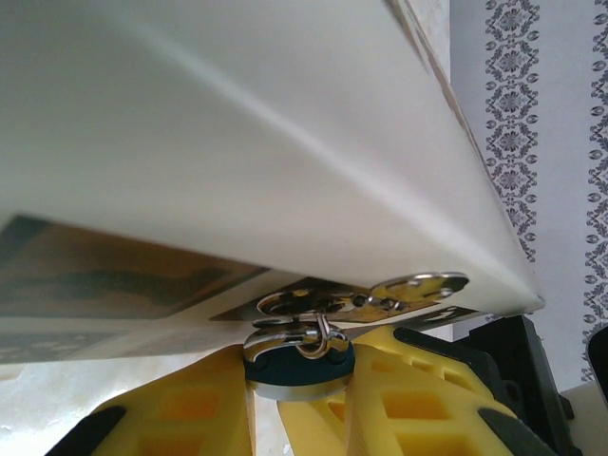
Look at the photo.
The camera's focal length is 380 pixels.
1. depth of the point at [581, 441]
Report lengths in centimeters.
12.4 cm.
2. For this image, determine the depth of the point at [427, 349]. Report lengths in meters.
Close to 0.123 m.
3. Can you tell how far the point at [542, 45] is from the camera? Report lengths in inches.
21.1 in, roughly.
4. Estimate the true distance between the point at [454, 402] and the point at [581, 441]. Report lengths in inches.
Around 3.9 in, point to point.
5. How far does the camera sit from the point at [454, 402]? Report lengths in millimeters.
Roughly 65 mm from the viewpoint.
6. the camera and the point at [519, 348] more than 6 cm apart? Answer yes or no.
Yes.
